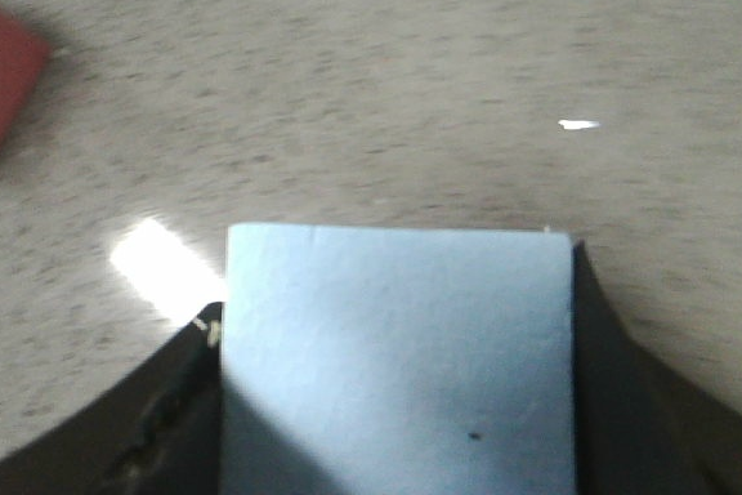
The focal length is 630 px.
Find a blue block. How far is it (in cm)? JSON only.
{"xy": [398, 360], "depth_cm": 9.2}
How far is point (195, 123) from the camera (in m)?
0.234
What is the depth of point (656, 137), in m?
0.225
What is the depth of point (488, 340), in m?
0.093
